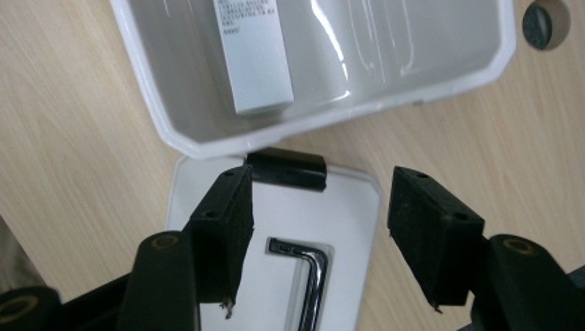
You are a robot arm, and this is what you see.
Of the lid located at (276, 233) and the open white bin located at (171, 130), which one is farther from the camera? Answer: The lid
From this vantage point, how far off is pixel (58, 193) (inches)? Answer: 10.0in
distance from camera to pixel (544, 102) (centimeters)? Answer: 29.0cm
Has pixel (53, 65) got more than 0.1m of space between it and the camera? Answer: Yes
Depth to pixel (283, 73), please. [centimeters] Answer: 17.1cm
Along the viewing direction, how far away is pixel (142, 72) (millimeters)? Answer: 116mm
